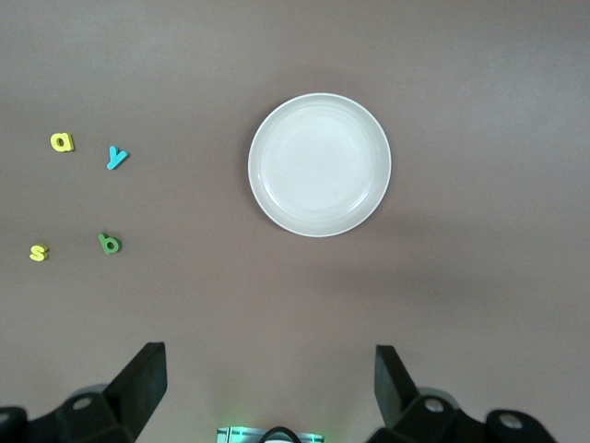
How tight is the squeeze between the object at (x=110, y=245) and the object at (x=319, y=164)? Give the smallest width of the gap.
8.5 inches
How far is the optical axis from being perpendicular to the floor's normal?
74°
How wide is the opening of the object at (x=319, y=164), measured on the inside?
7.3 inches
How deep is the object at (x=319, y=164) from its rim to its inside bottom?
0.8 inches
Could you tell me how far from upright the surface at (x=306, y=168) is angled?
89°
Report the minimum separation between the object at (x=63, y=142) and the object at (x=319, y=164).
9.5 inches
